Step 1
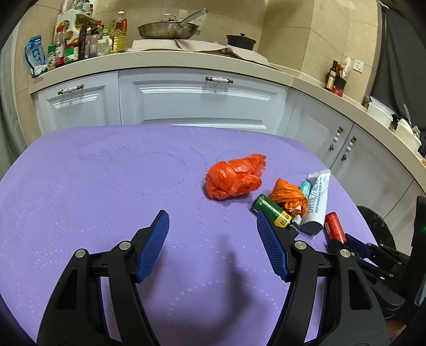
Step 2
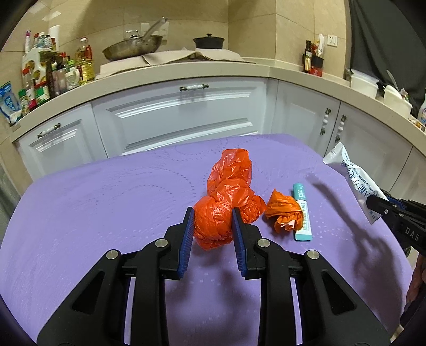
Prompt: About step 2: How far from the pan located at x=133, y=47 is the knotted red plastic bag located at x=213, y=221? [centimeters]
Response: Best guess: 77.9 centimeters.

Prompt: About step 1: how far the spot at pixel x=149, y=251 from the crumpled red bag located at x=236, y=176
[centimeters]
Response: I'd say 13.7 centimeters.

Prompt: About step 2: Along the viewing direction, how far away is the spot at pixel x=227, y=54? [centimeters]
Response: Close to 68.1 centimeters.

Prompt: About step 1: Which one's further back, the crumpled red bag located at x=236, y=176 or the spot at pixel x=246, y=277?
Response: I think the crumpled red bag located at x=236, y=176.

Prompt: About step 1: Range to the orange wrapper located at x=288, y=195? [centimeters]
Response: Approximately 18.7 centimeters.

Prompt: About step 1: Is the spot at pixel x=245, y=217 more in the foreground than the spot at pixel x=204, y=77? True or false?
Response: True.

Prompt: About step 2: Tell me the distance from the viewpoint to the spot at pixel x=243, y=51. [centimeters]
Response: Roughly 91.0 centimeters from the viewpoint.

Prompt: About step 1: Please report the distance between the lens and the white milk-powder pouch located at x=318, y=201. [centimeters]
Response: Around 19.1 centimeters.

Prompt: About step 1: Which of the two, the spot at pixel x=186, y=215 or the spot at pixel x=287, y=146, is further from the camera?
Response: The spot at pixel x=287, y=146 is further away.

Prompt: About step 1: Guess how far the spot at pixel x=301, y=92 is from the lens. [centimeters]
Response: 66.6 centimeters from the camera.

